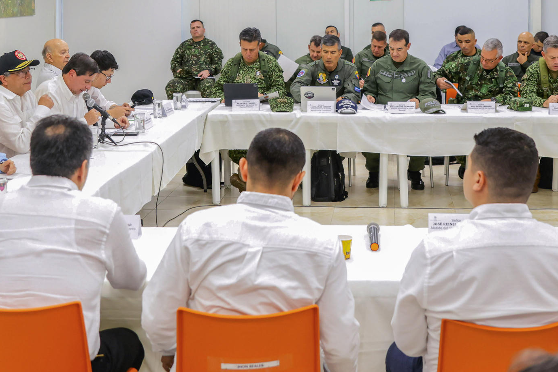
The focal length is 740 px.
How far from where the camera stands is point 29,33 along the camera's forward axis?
27.4 feet

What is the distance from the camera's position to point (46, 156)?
199 centimetres

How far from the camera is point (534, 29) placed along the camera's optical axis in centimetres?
868

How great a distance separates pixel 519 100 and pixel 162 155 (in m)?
2.76

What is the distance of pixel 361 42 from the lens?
898cm

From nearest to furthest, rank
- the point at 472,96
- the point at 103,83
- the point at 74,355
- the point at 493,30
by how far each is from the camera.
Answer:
the point at 74,355, the point at 103,83, the point at 472,96, the point at 493,30

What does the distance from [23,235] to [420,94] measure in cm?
472

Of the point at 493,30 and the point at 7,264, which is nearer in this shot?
the point at 7,264

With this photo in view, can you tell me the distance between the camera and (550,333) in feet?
5.07

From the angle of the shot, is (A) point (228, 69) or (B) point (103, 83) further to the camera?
(A) point (228, 69)

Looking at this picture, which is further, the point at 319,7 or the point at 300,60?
the point at 319,7

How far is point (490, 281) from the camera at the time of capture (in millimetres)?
1647

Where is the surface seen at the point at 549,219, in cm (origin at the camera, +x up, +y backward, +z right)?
(-24, -524, 193)

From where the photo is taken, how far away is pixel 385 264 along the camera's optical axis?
2319mm

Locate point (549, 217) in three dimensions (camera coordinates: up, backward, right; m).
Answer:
(-0.23, -5.29, 1.95)

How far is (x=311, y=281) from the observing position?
171cm

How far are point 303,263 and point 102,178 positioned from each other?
195 cm

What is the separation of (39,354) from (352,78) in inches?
192

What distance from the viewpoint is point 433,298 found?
169 centimetres

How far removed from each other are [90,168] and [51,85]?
1.16 metres

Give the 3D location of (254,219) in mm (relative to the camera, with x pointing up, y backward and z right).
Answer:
(-80, -1766, -58)

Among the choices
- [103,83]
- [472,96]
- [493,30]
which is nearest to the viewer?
[103,83]

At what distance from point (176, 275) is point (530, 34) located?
6.27 meters
